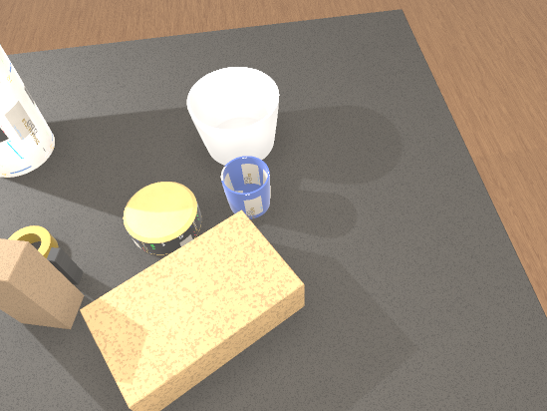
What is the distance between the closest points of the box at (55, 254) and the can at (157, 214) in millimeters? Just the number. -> 64
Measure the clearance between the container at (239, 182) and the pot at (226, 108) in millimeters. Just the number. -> 21
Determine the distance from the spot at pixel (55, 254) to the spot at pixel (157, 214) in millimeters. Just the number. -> 111
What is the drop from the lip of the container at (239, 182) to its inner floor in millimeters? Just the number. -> 49
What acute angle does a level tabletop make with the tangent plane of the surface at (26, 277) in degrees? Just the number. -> 90
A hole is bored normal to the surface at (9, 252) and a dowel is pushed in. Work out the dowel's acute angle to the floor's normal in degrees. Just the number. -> 0
